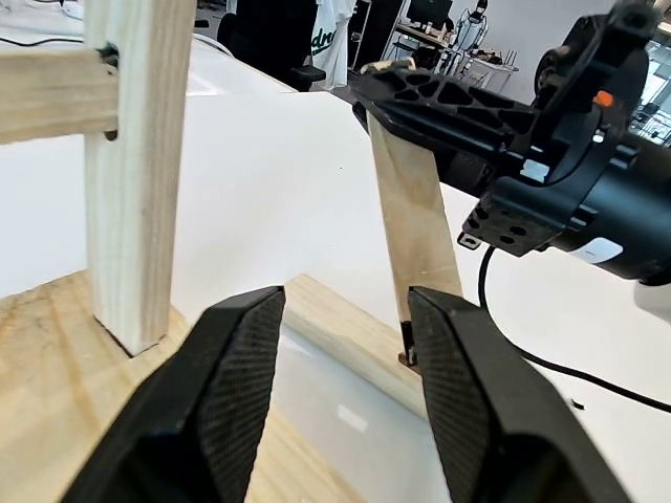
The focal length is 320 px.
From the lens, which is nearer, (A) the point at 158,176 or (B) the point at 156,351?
(A) the point at 158,176

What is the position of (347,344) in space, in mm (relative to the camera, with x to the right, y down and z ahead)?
(4, 48, 213)

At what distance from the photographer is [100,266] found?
0.468ft

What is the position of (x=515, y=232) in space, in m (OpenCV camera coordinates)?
(0.069, -0.017, 0.127)

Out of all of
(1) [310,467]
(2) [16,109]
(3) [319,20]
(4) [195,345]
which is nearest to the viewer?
(4) [195,345]

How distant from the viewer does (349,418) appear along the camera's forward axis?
18.9 centimetres

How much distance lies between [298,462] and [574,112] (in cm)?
17.5

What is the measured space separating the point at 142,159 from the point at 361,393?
0.17 metres

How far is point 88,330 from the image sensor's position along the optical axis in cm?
15.7

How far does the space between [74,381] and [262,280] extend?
0.422ft

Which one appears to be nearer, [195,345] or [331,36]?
[195,345]

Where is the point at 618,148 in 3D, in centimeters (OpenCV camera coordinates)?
(9.5, -4.3, 10.9)

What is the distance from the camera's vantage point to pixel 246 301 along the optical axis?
80 mm

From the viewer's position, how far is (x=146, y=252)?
0.13m

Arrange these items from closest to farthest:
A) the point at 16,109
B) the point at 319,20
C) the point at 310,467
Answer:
the point at 16,109 → the point at 310,467 → the point at 319,20

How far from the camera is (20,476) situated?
112mm

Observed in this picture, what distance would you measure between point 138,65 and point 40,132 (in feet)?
0.12

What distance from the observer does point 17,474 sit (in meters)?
0.11

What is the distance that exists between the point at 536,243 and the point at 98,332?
20.5 centimetres

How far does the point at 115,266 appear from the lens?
139 mm

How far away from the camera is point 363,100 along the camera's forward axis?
13.5cm

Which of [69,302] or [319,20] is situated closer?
[69,302]

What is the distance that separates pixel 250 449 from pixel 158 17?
0.13 metres
